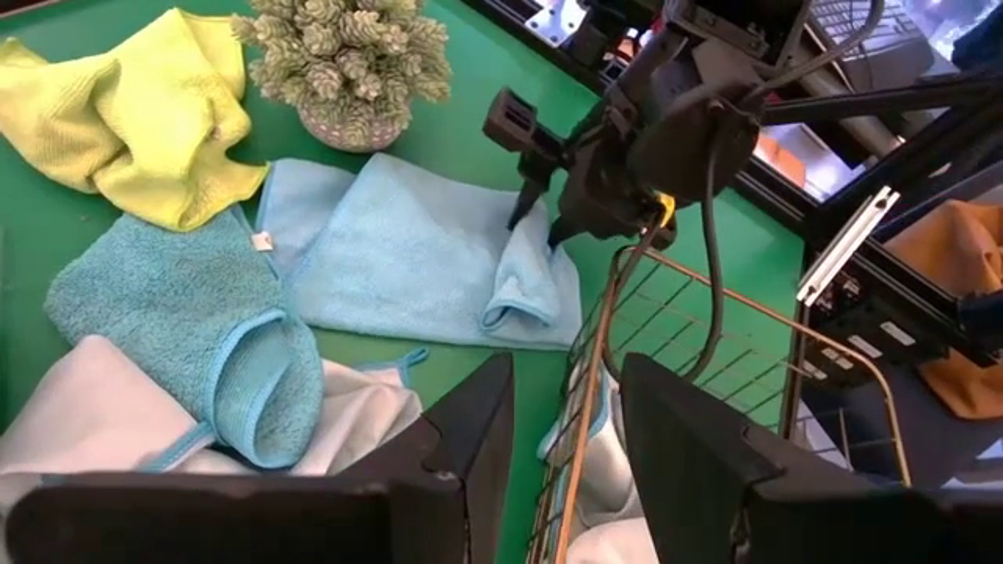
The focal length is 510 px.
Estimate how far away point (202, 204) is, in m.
0.34
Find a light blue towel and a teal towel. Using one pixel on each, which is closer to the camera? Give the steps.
Light blue towel: at (408, 251), depth ≈ 38.0 cm
Teal towel: at (157, 296), depth ≈ 30.1 cm
Comparison: 30.1 < 38.0
Answer: teal towel
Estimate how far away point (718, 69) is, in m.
0.27
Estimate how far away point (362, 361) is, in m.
0.35
